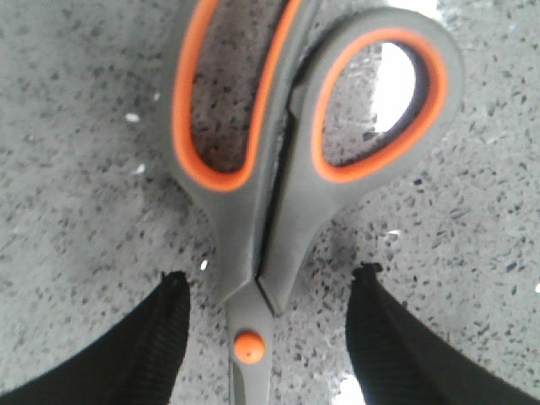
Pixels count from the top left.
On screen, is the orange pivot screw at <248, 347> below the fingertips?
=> yes
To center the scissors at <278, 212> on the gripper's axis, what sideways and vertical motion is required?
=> 0.3 cm to the right, 2.0 cm up
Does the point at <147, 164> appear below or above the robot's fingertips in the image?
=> above
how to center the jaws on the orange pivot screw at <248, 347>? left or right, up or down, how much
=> 0.7 cm to the left, 2.8 cm down
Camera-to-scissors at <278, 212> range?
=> 12.6 cm
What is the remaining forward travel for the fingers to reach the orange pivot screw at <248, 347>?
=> 1.4 cm
